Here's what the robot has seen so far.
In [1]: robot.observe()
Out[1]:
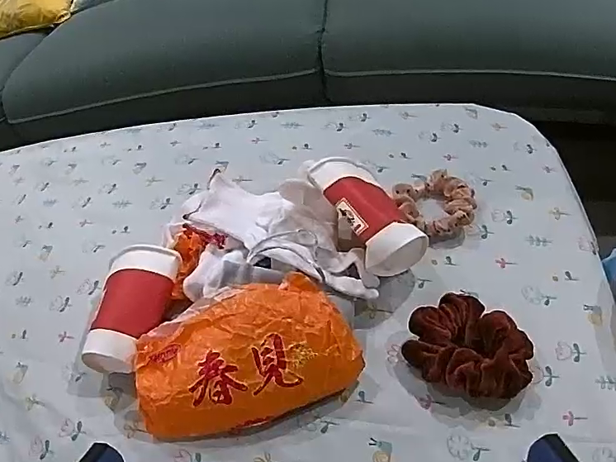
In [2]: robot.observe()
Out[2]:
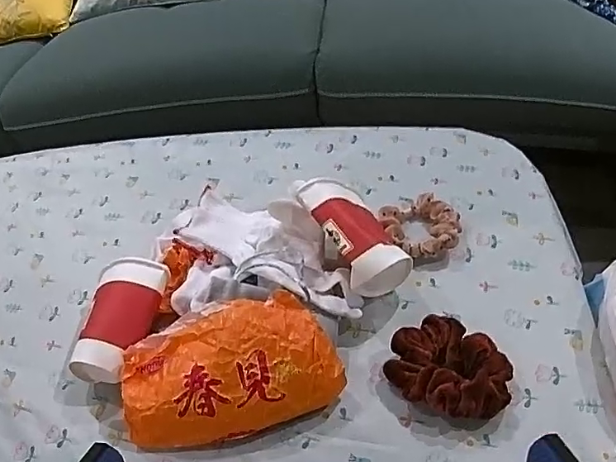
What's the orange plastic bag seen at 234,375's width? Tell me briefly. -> Somewhere near 8.5 centimeters.
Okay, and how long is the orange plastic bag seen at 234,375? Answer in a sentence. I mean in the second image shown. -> It comes to about 14.2 centimeters.
